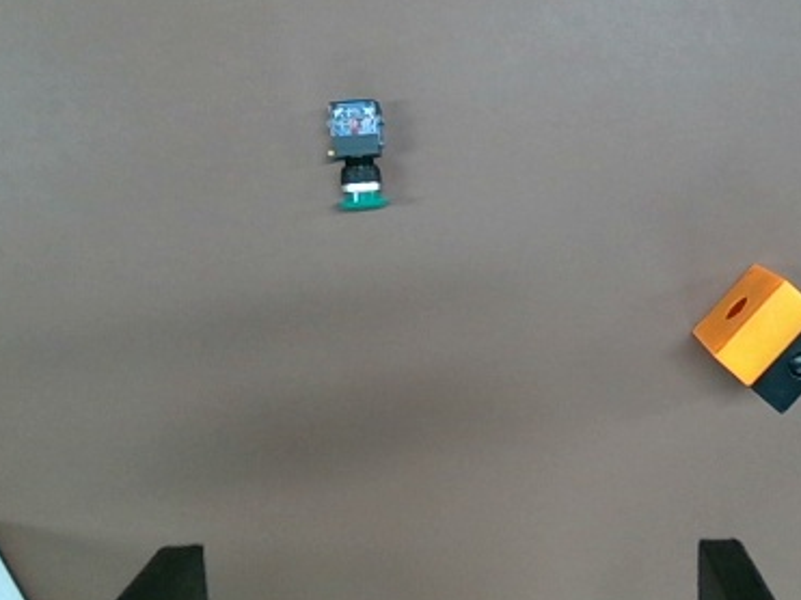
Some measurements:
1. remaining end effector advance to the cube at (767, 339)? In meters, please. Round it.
0.40 m
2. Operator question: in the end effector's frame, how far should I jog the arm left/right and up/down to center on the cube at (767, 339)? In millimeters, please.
right 191 mm, down 48 mm
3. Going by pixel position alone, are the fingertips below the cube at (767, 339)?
yes
